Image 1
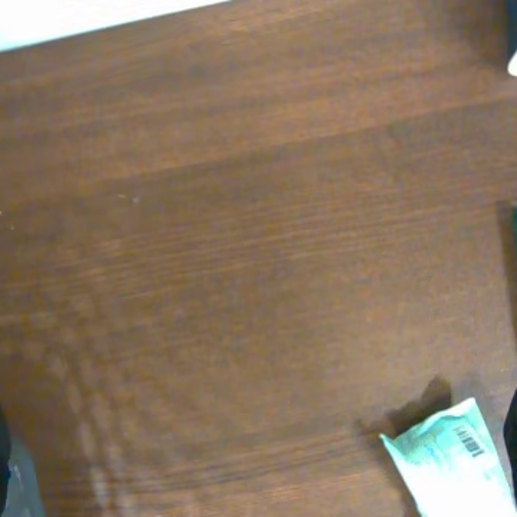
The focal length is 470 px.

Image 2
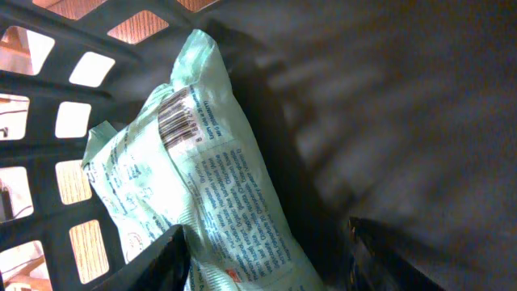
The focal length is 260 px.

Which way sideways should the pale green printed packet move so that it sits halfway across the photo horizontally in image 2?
right
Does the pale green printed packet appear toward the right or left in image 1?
right
